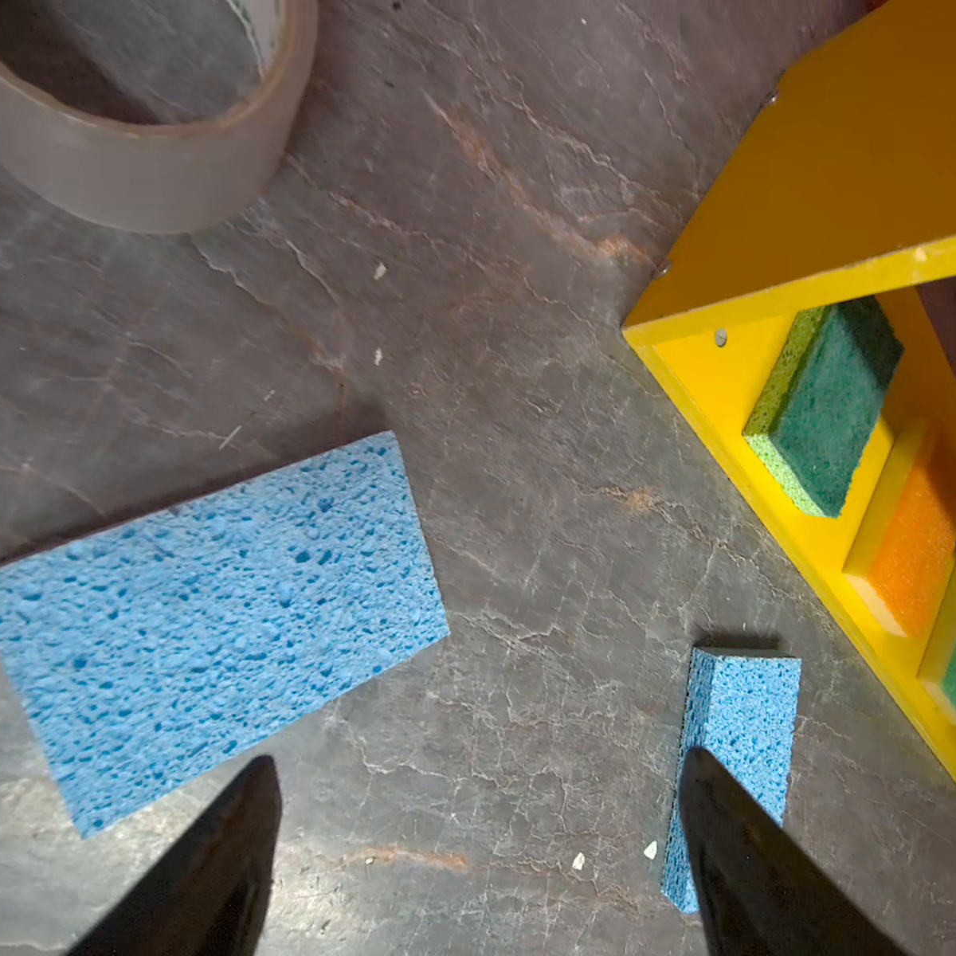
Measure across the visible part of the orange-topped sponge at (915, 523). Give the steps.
Physical size ≈ 11.8 cm
Opposite edges: (877, 621), (947, 444)
Size in pixels = √((947 − 877)² + (621 − 444)²) = 190 px
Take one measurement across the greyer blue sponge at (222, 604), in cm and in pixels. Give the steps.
Physical size ≈ 7.3 cm
Opposite edges: (179, 504), (276, 730)
Size in pixels = √((276 − 179)² + (730 − 504)²) = 246 px
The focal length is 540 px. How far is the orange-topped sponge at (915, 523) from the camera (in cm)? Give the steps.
Distance = focal length × physical size ÷ size in pixels = 540 × 11.8 ÷ 190 = 33.5 cm
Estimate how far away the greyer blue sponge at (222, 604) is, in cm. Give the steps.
Distance = focal length × physical size ÷ size in pixels = 540 × 7.3 ÷ 246 = 16.0 cm
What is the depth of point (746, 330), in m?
0.279
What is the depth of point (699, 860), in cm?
8.7
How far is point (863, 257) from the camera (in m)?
0.162
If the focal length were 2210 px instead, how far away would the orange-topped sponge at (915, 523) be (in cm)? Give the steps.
Distance = focal length × physical size ÷ size in pixels = 2210 × 11.8 ÷ 190 = 137.3 cm
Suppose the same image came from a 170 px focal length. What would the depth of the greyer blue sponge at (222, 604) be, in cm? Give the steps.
Distance = focal length × physical size ÷ size in pixels = 170 × 7.3 ÷ 246 = 5.0 cm
